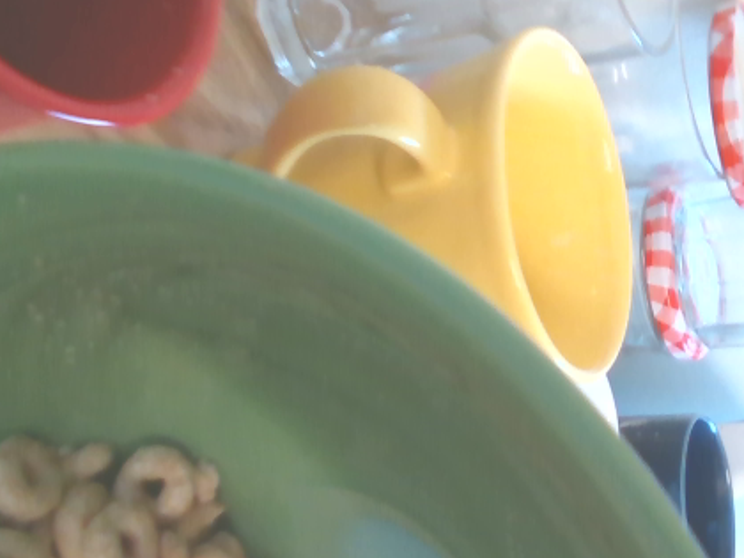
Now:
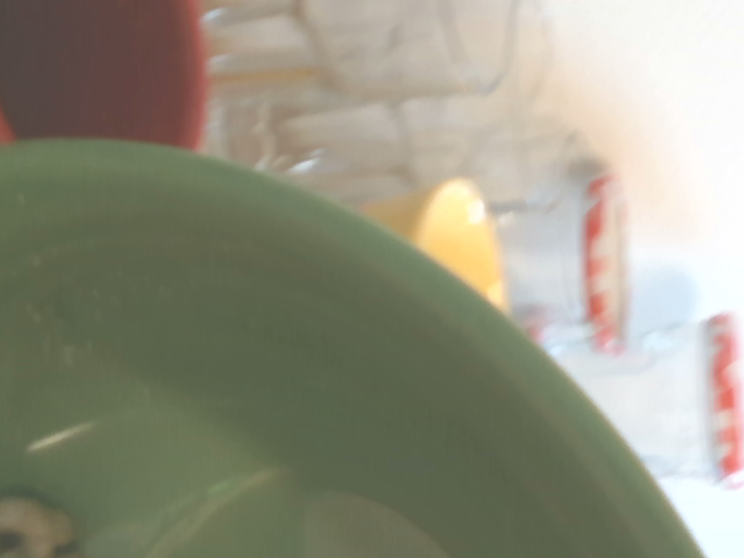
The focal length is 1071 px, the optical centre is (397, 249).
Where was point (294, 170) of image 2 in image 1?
[374, 46]
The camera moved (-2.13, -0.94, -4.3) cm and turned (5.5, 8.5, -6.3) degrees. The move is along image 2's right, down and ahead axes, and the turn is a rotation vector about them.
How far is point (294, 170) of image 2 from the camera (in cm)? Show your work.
In image 1: (374, 46)
Lens distortion: small
Corrected for the turn = (374, 46) rotated by (-5.5, -8.5, 6.3) degrees = (232, 139)
Parallax in x = 232 - 294 = -62 px
Pixels from centre = 232 - 397 = -165 px
Depth = (focal length × move right - pixels from centre × move ahead) / parallax = (1071 × (-2.13) - (-165) × (-4.3)) / (-62) = (-2281.23 - 709.5) / (-62) = -2990.73 / (-62) = 48.2 cm
